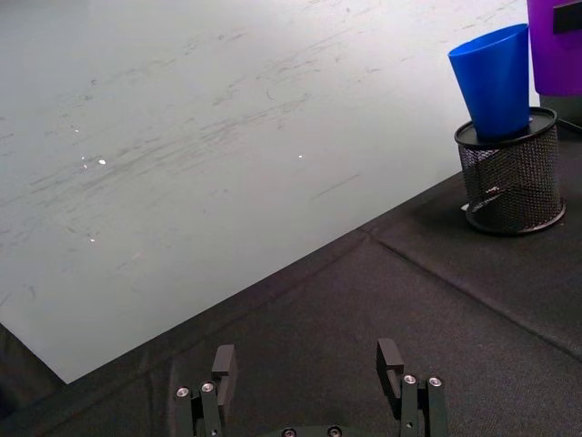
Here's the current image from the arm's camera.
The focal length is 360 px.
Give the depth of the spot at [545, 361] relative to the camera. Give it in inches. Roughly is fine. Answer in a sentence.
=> Along the camera's viewing axis, the spot at [545, 361] is 9 inches out.
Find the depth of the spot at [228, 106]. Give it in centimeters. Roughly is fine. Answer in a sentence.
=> The camera sees the spot at [228, 106] at a depth of 63 centimeters.
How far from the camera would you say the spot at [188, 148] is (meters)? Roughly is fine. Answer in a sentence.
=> The distance from the camera to the spot at [188, 148] is 0.64 meters.
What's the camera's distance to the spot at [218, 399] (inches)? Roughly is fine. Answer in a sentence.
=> The spot at [218, 399] is at a depth of 6 inches.
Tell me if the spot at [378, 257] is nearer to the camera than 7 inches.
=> No
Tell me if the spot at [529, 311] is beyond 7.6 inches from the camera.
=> Yes
